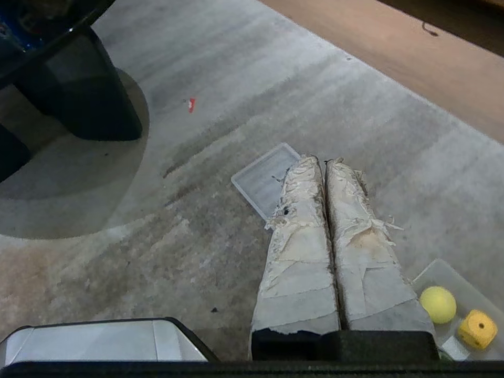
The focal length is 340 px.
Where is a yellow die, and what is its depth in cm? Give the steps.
Pixel: (477, 329)
Opposite edges: (467, 343), (488, 317)
Span in pixels = sqrt((488 - 467)^2 + (343 - 317)^2) = 33 px
True span ≈ 6.2 cm
Distance = focal length * true span / span in pixels = 340 * 6.2 / 33 = 63.9 cm
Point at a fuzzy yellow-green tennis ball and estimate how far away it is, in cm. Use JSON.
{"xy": [437, 300], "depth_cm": 61.5}
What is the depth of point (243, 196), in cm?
86.3
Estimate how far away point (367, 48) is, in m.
1.144
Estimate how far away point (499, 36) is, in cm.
109.0
